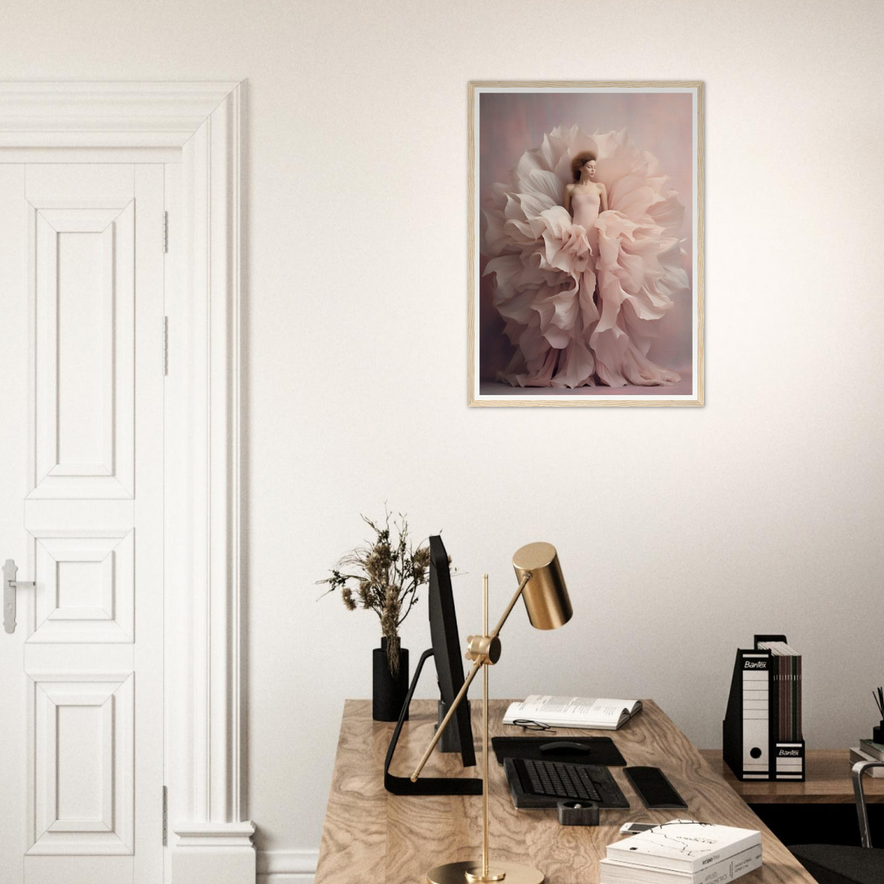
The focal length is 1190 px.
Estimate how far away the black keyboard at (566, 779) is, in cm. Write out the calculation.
Edge pixels: (508, 783), (617, 784)
Physical size across the view ≈ 22.8 cm
Size in pixels = √((617 - 508)² + (784 - 783)²) = 109 px
Distance from the camera = focal length · physical size / size in pixels = 1190 · 22.8 / 109 = 248.9 cm
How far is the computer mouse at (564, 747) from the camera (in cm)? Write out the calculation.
Edge pixels: (538, 749), (591, 749)
Physical size across the view ≈ 12.4 cm
Size in pixels = 591 - 538 = 53 px
Distance from the camera = focal length · physical size / size in pixels = 1190 · 12.4 / 53 = 278.4 cm
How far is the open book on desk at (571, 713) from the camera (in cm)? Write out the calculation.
Edge pixels: (507, 709), (631, 715)
Physical size across the view ≈ 32.7 cm
Size in pixels = √((631 - 507)² + (715 - 709)²) = 124 px
Distance from the camera = focal length · physical size / size in pixels = 1190 · 32.7 / 124 = 313.8 cm
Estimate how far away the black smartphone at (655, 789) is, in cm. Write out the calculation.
Edge pixels: (624, 769), (686, 808)
Physical size across the view ≈ 15.2 cm
Size in pixels = √((686 - 624)² + (808 - 769)²) = 73 px
Distance from the camera = focal length · physical size / size in pixels = 1190 · 15.2 / 73 = 247.8 cm
